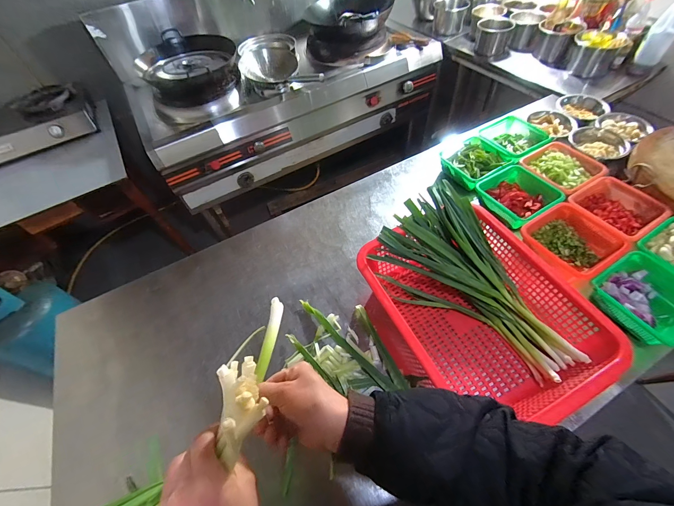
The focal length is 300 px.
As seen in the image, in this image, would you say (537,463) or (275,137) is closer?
(537,463)

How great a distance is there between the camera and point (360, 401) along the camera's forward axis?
0.997 feet

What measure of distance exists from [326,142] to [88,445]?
145.7 centimetres

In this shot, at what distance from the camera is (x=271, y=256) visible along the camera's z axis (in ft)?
2.678

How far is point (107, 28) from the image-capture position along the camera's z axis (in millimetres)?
1551

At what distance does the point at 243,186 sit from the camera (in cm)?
150.4

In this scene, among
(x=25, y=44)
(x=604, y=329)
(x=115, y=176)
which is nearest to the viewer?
(x=604, y=329)

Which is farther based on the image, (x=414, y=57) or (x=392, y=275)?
(x=414, y=57)

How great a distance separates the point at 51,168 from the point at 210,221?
25.54 inches

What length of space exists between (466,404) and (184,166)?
4.460 ft

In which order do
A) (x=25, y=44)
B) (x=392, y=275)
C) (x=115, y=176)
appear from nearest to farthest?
(x=392, y=275)
(x=115, y=176)
(x=25, y=44)

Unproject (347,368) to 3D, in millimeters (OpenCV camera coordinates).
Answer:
(23, 239, 614)

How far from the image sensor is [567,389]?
0.481 metres

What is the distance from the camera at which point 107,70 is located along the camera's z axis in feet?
4.861

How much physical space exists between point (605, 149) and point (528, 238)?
473mm

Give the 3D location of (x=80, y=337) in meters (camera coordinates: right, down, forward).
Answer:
(-0.585, 0.193, 0.690)

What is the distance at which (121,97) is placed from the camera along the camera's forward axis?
1.555 metres

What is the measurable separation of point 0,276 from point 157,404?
0.973m

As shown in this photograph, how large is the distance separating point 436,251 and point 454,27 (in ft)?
4.744

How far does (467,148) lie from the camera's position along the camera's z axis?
89.3 centimetres

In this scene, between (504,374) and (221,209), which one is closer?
(504,374)

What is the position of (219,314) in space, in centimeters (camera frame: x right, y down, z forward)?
(-28.4, 14.8, 72.7)

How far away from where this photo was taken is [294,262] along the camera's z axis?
800mm
